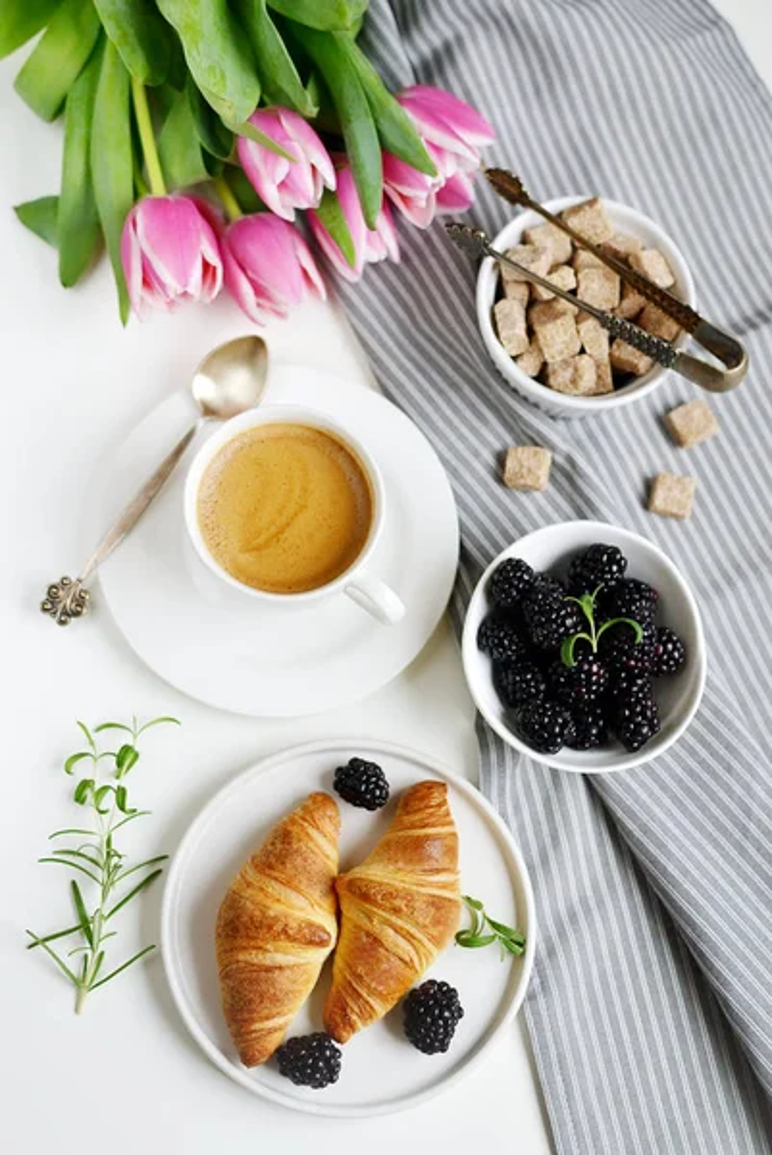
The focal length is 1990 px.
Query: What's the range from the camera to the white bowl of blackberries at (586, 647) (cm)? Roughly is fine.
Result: 88 cm
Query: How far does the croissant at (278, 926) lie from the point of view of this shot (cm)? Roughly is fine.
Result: 86 cm
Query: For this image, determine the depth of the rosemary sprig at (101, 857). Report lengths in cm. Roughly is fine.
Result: 89 cm
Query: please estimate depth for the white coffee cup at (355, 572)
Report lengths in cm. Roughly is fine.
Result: 86 cm
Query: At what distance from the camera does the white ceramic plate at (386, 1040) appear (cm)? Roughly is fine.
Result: 88 cm
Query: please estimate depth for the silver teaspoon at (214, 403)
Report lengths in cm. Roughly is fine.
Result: 91 cm
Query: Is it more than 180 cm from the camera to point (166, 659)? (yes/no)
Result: No
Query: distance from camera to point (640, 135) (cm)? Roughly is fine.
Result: 100 cm
